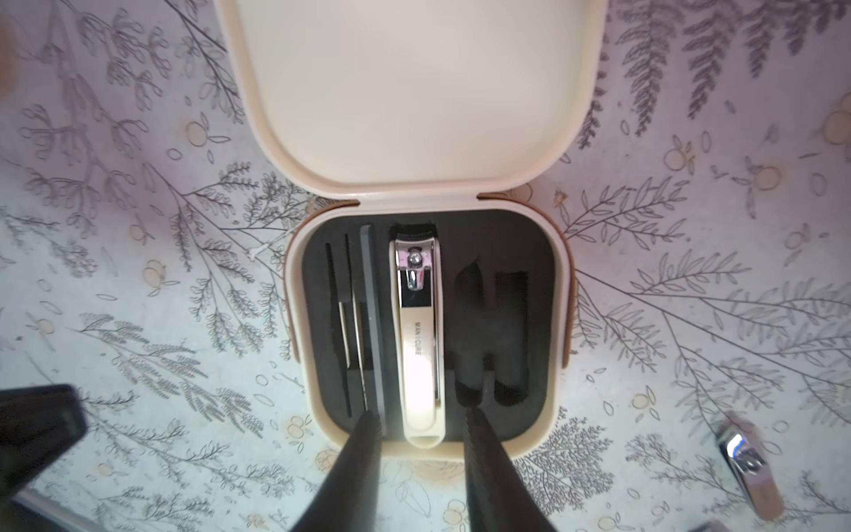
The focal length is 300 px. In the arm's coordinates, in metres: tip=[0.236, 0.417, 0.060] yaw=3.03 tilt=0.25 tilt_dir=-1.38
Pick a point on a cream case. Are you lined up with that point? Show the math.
Cream case: pixel (412, 106)
Going straight down, the gripper lands at: (428, 374)
Gap right in the image ≈ -0.004 m
Gap up in the image ≈ 0.092 m
Image right, in the arm's axes = (cos(yaw), sin(yaw)) = (cos(3.03), sin(3.03)) = (-0.994, 0.111)
Image up, in the arm's axes = (-sin(yaw), cos(yaw)) = (-0.111, -0.994)
Move = gap right × image right + gap up × image up = -0.004 × (-0.994, 0.111) + 0.092 × (-0.111, -0.994) = (-0.006, -0.092) m
New position = tip + move = (0.236, 0.417) + (-0.006, -0.092) = (0.230, 0.325) m
Distance to move = √((-0.006)² + (-0.092)²) = 0.092 m
Lined up (within 0.02 m)? 0.092 ≥ 0.02, so no
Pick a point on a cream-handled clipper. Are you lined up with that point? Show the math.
Cream-handled clipper: pixel (415, 252)
Going straight down, the gripper lands at: (428, 374)
Gap right in the image ≈ -0.005 m
Gap up in the image ≈ 0.049 m
Image right, in the arm's axes = (cos(yaw), sin(yaw)) = (cos(3.03), sin(3.03)) = (-0.994, 0.111)
Image up, in the arm's axes = (-sin(yaw), cos(yaw)) = (-0.111, -0.994)
Move = gap right × image right + gap up × image up = -0.005 × (-0.994, 0.111) + 0.049 × (-0.111, -0.994) = (0.000, -0.049) m
New position = tip + move = (0.236, 0.417) + (0.000, -0.049) = (0.236, 0.368) m
Distance to move = √(0.000² + (-0.049)²) = 0.049 m
Lined up (within 0.02 m)? 0.049 ≥ 0.02, so no
